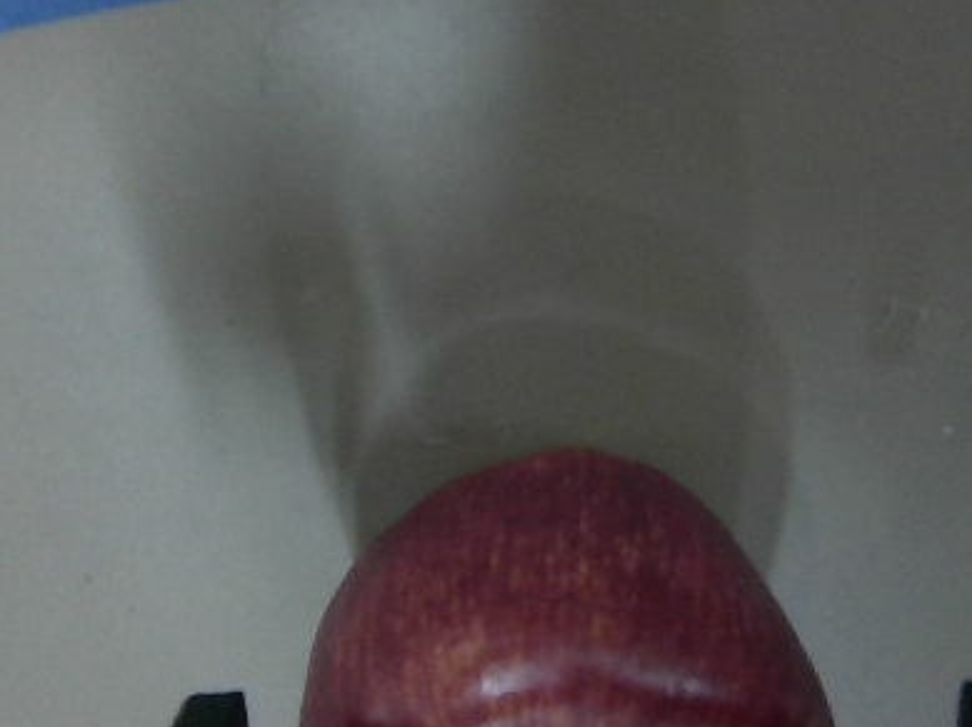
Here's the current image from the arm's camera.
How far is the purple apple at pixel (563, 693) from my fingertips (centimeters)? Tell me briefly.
1.8 cm, roughly.

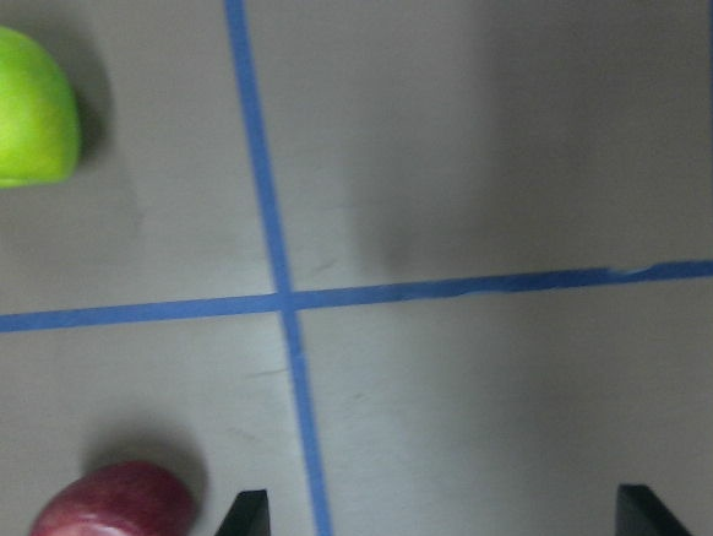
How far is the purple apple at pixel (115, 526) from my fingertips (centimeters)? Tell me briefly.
21.3 cm, roughly.

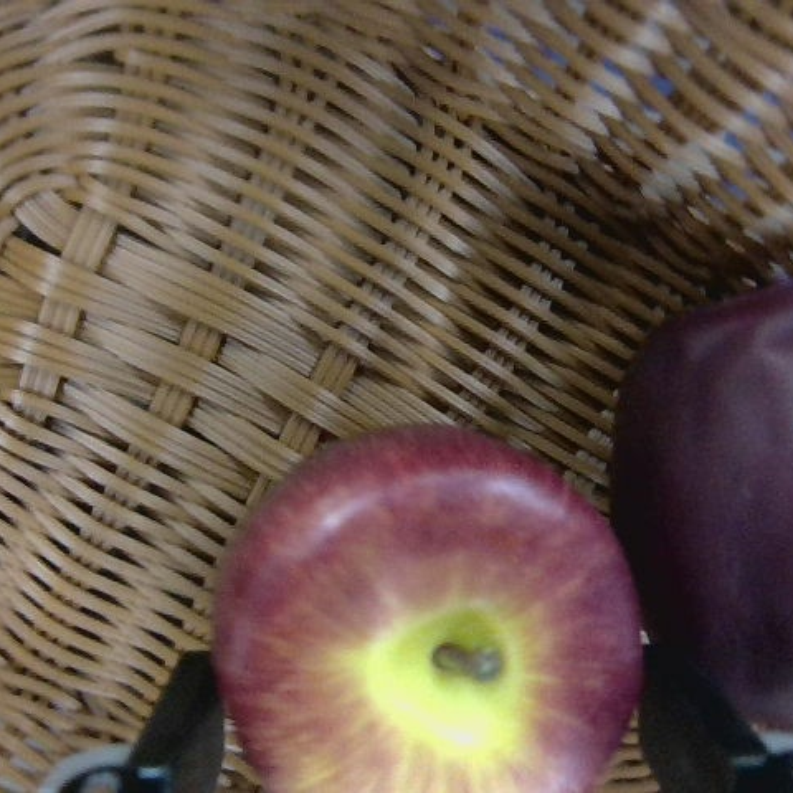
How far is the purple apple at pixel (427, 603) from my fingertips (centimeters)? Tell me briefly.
4.2 cm, roughly.

